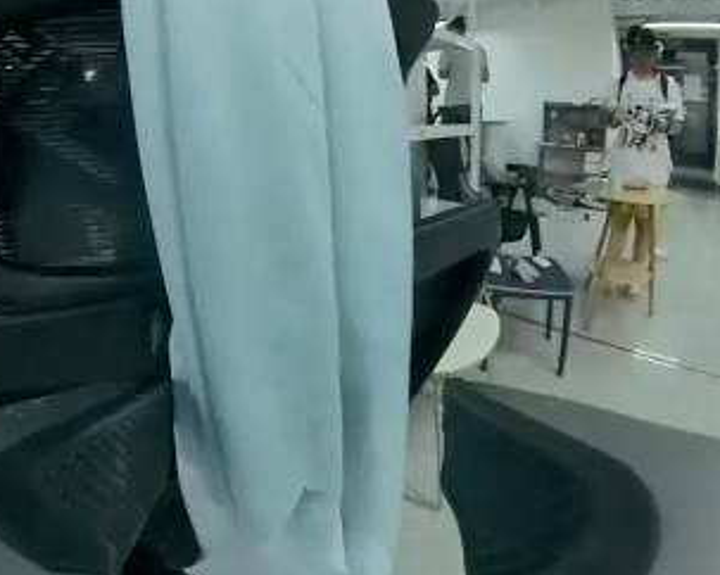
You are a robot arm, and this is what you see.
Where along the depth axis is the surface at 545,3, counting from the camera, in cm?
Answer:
371.5
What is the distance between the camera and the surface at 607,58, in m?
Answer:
3.718
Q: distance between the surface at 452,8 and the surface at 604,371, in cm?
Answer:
466.7
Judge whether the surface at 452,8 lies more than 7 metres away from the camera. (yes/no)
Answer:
No.
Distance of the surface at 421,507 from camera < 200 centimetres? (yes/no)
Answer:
Yes.
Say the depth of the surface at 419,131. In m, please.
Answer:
1.299
